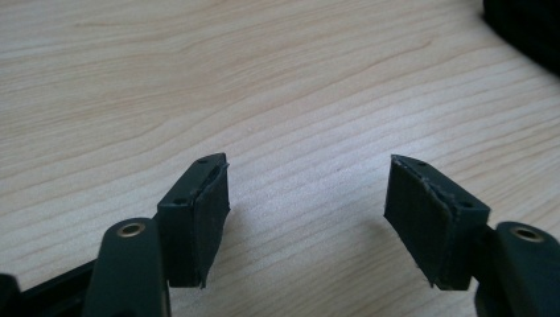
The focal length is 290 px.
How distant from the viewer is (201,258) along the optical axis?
7.0 centimetres

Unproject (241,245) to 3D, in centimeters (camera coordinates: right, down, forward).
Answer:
(-1.4, 3.2, 10.5)

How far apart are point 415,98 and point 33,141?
181 mm

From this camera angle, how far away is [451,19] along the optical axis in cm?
18.1

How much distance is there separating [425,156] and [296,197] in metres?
0.061

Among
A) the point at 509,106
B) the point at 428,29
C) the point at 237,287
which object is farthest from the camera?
the point at 428,29

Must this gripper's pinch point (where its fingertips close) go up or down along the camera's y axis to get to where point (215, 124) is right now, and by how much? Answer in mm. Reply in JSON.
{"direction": "up", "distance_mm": 23}

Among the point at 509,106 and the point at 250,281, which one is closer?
the point at 250,281

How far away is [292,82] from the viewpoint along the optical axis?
0.149m

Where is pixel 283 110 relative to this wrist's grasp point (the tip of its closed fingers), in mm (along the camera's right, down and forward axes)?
(-8, -31, 26)

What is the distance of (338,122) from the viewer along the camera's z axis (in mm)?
136

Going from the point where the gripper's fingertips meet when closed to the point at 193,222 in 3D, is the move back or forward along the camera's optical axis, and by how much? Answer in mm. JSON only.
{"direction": "back", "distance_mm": 48}

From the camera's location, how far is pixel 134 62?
15.5 centimetres

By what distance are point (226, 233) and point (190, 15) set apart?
0.143 m

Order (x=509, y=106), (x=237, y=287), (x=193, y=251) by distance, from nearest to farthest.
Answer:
(x=193, y=251), (x=237, y=287), (x=509, y=106)

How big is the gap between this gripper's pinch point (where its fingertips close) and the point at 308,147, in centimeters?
1.9

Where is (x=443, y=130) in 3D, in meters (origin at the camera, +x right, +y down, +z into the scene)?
(0.077, -0.014, 0.134)

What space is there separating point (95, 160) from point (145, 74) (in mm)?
54

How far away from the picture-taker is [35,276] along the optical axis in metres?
0.098

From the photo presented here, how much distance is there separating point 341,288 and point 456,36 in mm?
163

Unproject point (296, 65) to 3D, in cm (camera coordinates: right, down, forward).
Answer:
(0.9, -5.1, 15.6)

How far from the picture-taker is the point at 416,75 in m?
0.153

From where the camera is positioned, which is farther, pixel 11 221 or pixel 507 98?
pixel 507 98

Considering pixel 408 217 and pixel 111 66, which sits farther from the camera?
pixel 111 66

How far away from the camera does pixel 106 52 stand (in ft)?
0.524

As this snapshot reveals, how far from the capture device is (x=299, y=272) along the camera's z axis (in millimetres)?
100

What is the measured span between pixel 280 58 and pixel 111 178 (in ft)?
0.338
